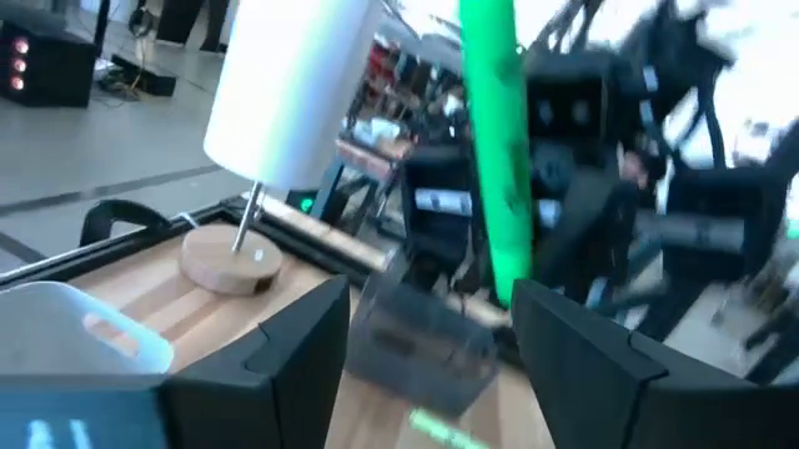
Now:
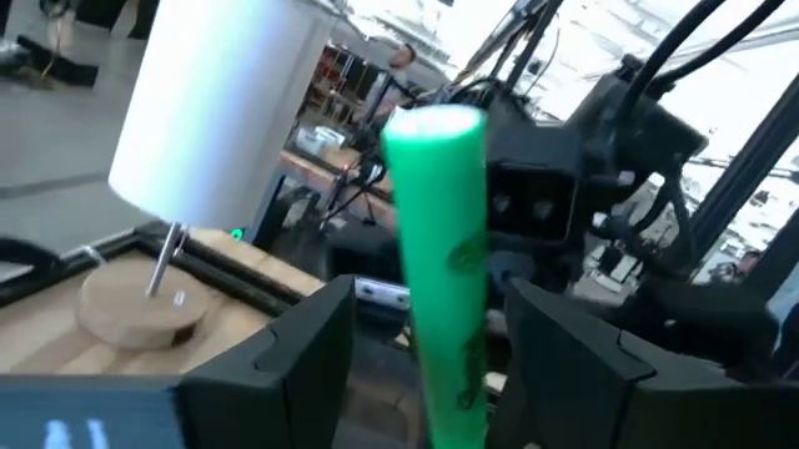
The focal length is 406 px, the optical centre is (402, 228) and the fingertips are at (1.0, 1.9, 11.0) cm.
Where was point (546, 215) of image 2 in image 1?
[584, 119]
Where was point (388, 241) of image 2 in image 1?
[453, 158]
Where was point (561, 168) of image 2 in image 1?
[590, 74]
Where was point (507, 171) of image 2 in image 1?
[548, 85]
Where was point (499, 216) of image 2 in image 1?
[544, 126]
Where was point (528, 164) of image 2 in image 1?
[564, 75]
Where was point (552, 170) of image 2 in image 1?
[584, 76]
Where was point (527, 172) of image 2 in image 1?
[565, 84]
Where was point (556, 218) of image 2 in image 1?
[592, 120]
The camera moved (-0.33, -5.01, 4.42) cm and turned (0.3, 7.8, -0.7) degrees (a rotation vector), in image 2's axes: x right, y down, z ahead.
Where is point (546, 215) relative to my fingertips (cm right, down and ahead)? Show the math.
In image 1: (584, 119)
Lens distortion: small
Corrected for the turn = (584, 119) rotated by (-0.3, -7.8, 0.7) degrees = (522, 128)
Shift in y = 128 − 215 = -87 px
Pixels from centre = 128 − 228 = -100 px
Depth = (focal length × move down − pixels from centre × move ahead) ÷ shift = (406 × (-5.01) − (-100) × 4.42) ÷ (-87) = (-2034.06 − (-442)) ÷ (-87) = -1592.06 ÷ (-87) = 18.3 cm
Right of the camera = (x − centre x) × depth ÷ focal length = (546 − 402) × 18.3 ÷ 406 = 6.5 cm
Down from the camera = (y − centre y) × depth ÷ focal length = (215 − 228) × 18.3 ÷ 406 = -0.6 cm
Offset = (right, down, depth) − fingertips = (6.5, -0.6, 18.3) − (1.0, 1.9, 11.0) = (5.5, -2.5, 7.3) cm
Is that point where the fingertips would close? no
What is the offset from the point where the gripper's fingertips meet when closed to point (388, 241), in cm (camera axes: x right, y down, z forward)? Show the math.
In image 1: (453, 158)
Lens distortion: small
Corrected for the turn = (453, 158) rotated by (-0.3, -7.8, 0.7) degrees = (398, 161)
Shift in y = 161 − 241 = -80 px
Pixels from centre = 161 − 228 = -67 px
Depth = (focal length × move down − pixels from centre × move ahead) ÷ shift = (406 × (-5.01) − (-67) × 4.42) ÷ (-80) = (-2034.06 − (-296.14)) ÷ (-80) = -1737.92 ÷ (-80) = 21.7 cm
Right of the camera = (x − centre x) × depth ÷ focal length = (388 − 402) × 21.7 ÷ 406 = -0.7 cm
Down from the camera = (y − centre y) × depth ÷ focal length = (241 − 228) × 21.7 ÷ 406 = 0.7 cm
Offset = (right, down, depth) − fingertips = (-0.7, 0.7, 21.7) − (1.0, 1.9, 11.0) = (-1.7, -1.2, 10.7) cm
Is that point where the fingertips would close? no
